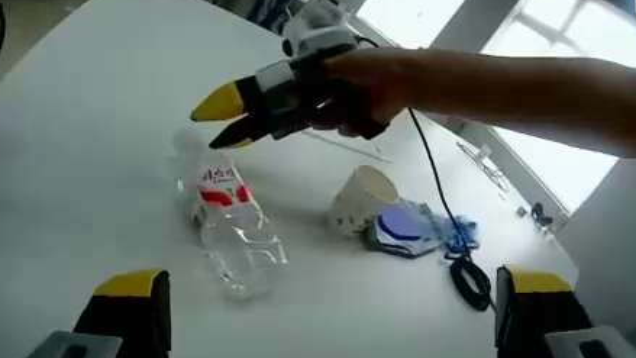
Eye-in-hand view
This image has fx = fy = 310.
Distance of the tipped paper cup at [361, 199] from the lens? Answer in mm. Use a full sentence.

The range from the camera to the tipped paper cup at [361, 199] is 353 millimetres.

Across, is the tipped paper cup at [361, 199] bigger than 90 millimetres? True or false?

False

how long is the thing, the tipped paper cup at [361, 199]
Answer in mm. Use a full sentence.

Taking its longest dimension, the tipped paper cup at [361, 199] measures about 95 millimetres.

